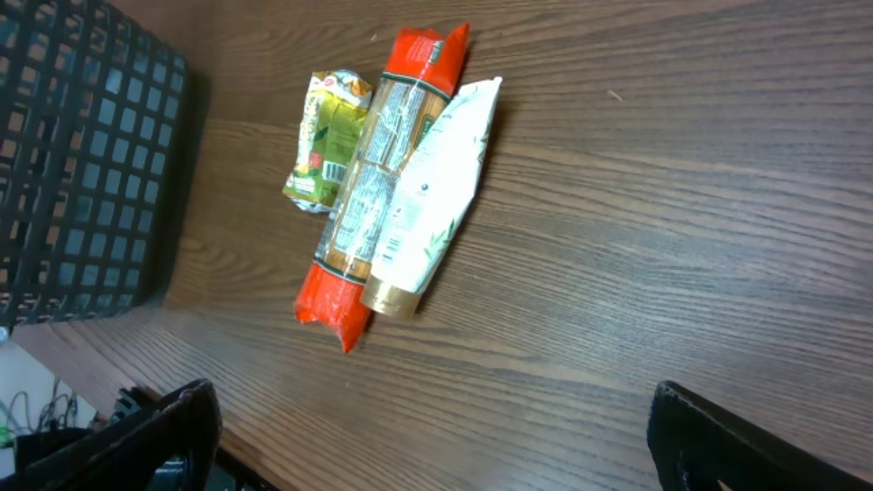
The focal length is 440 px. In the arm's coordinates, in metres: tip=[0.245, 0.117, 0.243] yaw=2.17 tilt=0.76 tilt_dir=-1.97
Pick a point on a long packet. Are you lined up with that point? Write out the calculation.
Long packet: pixel (423, 70)
Going straight down, the gripper lands at: (594, 351)
Gap right in the picture ≈ -0.123 m
Gap up in the picture ≈ 0.237 m
Picture right, in the arm's axes = (cos(yaw), sin(yaw)) = (cos(2.17), sin(2.17)) = (-0.564, 0.826)
Picture up, in the arm's axes = (-sin(yaw), cos(yaw)) = (-0.826, -0.564)
Move = gap right * picture right + gap up * picture up = -0.123 * (-0.564, 0.826) + 0.237 * (-0.826, -0.564) = (-0.126, -0.235) m
Goal = tip + move = (0.245, 0.117) + (-0.126, -0.235) = (0.119, -0.118) m
Length of the move = sqrt((-0.126)^2 + (-0.235)^2) = 0.267 m
Lined up (within 0.02 m)? 0.267 >= 0.02, so no
